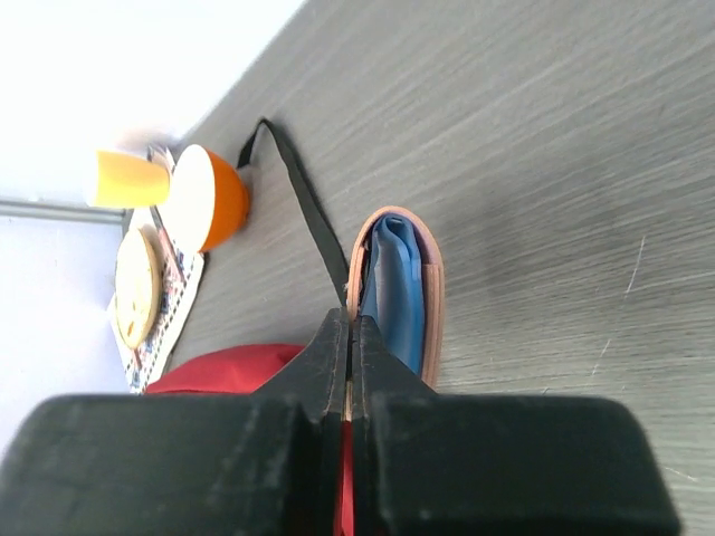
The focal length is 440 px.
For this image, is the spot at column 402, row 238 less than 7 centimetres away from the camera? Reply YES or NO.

NO.

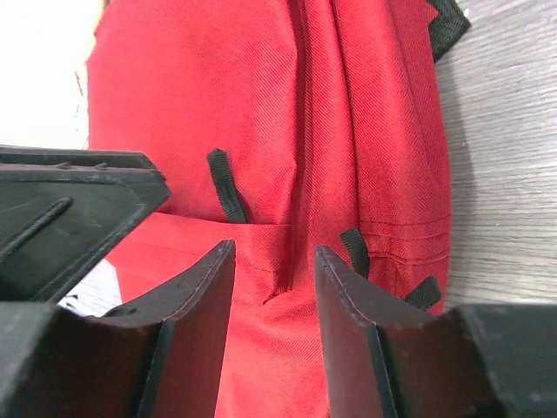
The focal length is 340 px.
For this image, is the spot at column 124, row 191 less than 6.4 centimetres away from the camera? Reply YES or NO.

NO.

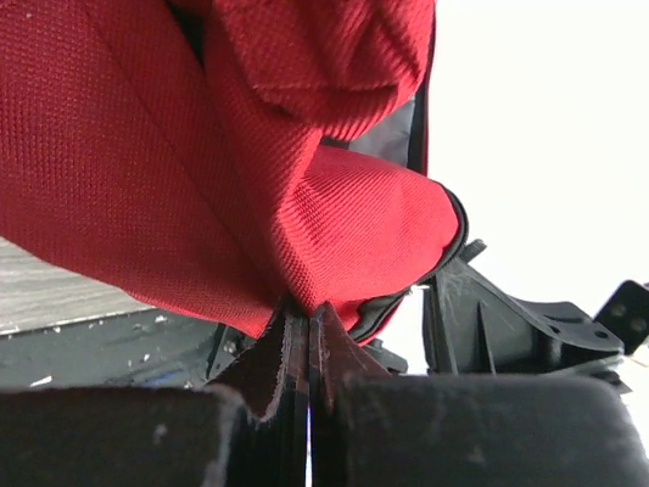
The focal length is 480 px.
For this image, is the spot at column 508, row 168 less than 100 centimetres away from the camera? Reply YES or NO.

YES.

